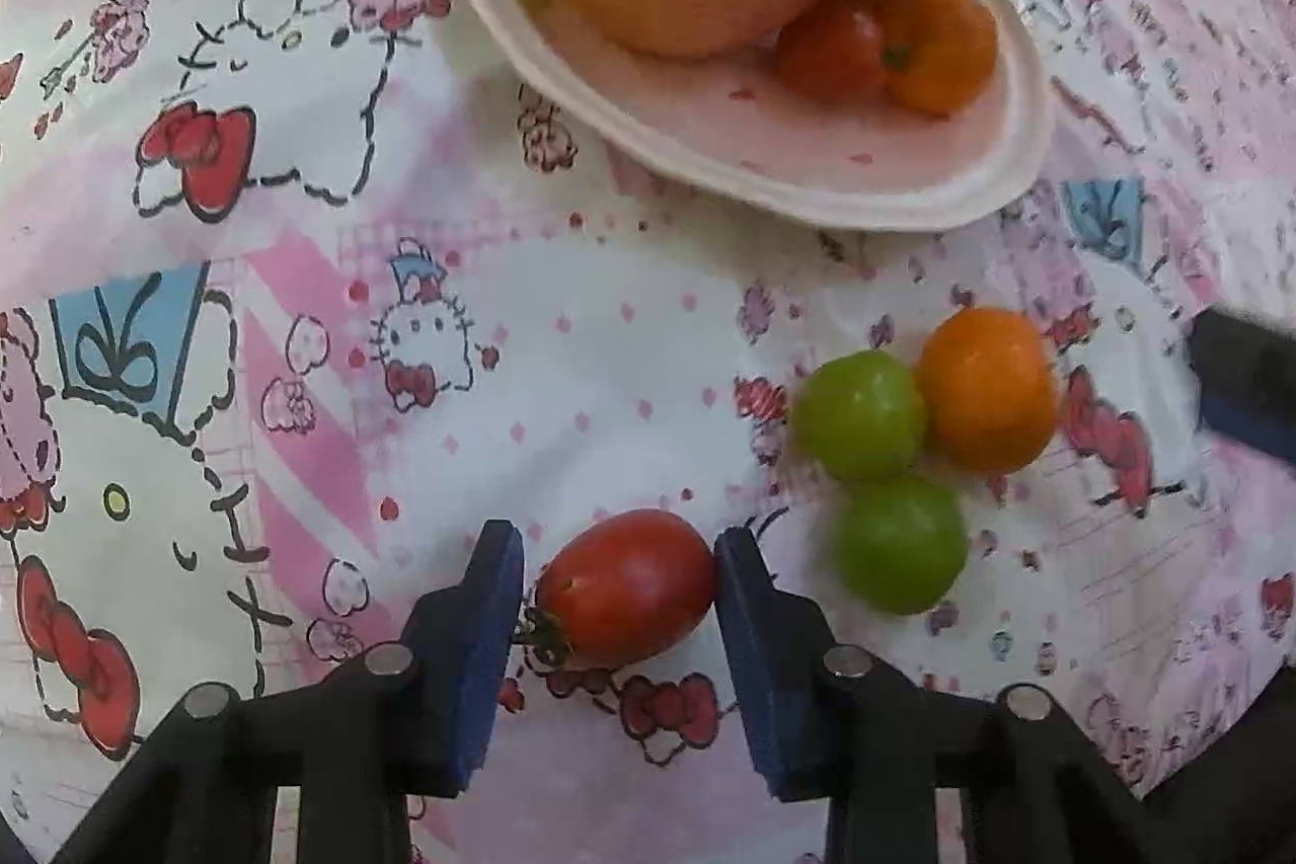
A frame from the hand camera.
Question: If you traced a finger across the picture starting from its left side, would it hit the red oval tomato at (627, 585) after the small orange at (986, 388)?
Answer: No.

Question: If the items were listed from top to bottom as they appear in the image, would the small orange at (986, 388) come after the red oval tomato at (627, 585)?
Answer: No.

Question: Sliding the red oval tomato at (627, 585) toward the small orange at (986, 388)? Push it right or left, as the camera sees it?
Answer: Right.

Question: If one sentence says the pink plate at (915, 180) is not left of centre and another says the pink plate at (915, 180) is not right of centre, which sentence is wrong, the second or the first?
Answer: The second.

Question: Suppose the image is rotated 180 degrees. Which of the small orange at (986, 388) or the red oval tomato at (627, 585) would end up nearer the top edge?
Answer: The red oval tomato.

Question: To spot the pink plate at (915, 180) near the end of an edge-to-edge sweep of the photo, should the sweep begin at the right or left edge?
Answer: Left.

